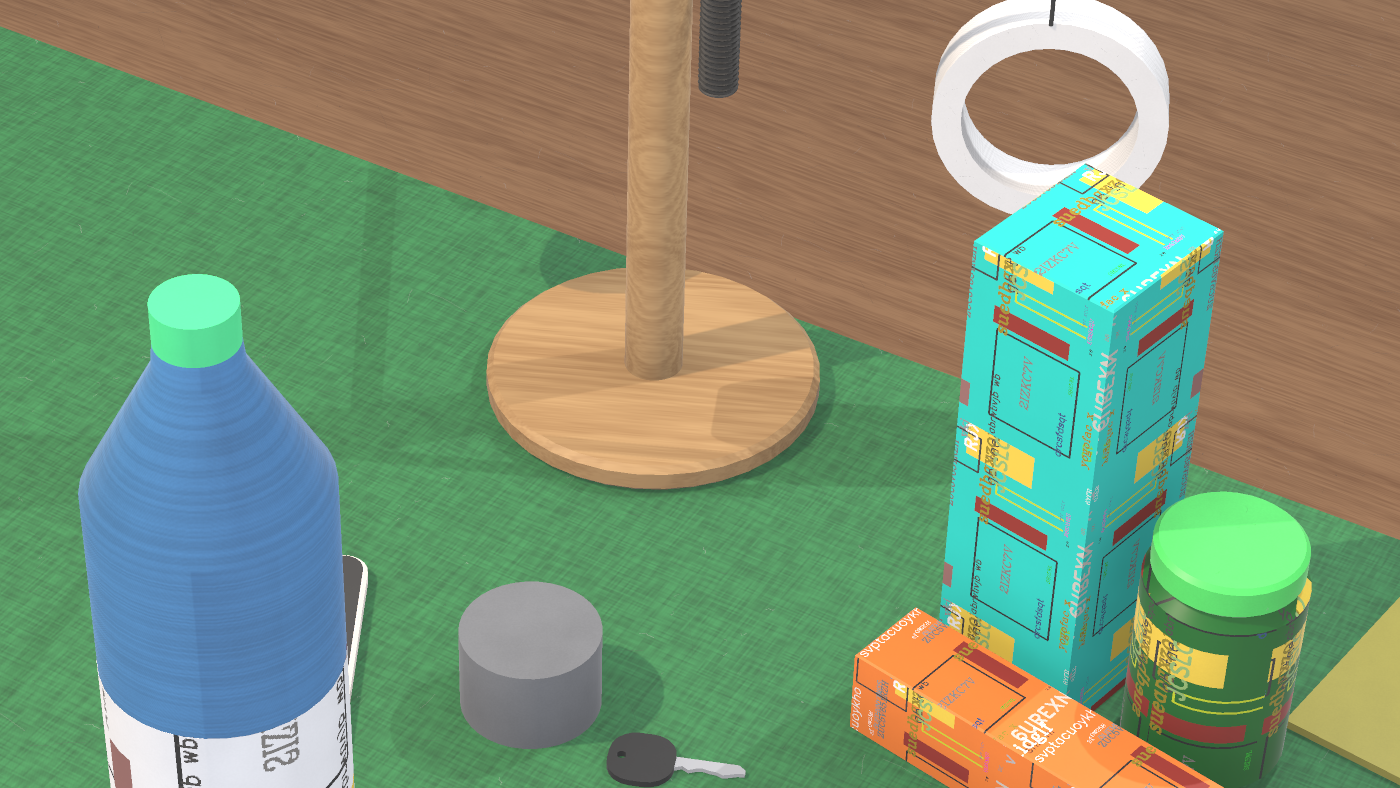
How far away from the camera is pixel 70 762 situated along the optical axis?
141.8 centimetres

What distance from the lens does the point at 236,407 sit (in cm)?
115.7

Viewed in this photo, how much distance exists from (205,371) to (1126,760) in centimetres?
42.8

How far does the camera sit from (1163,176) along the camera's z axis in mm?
2893

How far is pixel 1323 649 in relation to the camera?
1489mm

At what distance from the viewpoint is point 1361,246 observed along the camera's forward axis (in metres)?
2.824

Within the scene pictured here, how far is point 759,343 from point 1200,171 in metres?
1.346

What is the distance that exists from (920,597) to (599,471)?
6.13 inches

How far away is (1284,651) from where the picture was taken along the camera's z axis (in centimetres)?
137.7

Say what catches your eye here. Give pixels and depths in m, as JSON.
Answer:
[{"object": "jar", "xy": [1219, 635], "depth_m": 1.361}, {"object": "box", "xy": [1074, 423], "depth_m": 1.347}]

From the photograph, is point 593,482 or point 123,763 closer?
point 123,763

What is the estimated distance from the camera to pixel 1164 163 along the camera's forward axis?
2908 millimetres

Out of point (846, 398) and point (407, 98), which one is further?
point (407, 98)

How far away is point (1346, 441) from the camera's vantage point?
263.0cm

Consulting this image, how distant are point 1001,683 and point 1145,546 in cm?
8.2

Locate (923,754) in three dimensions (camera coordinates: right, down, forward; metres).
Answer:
(0.090, 0.146, 1.420)

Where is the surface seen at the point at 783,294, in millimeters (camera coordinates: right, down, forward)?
(65, -78, 2755)

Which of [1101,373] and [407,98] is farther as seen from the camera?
[407,98]
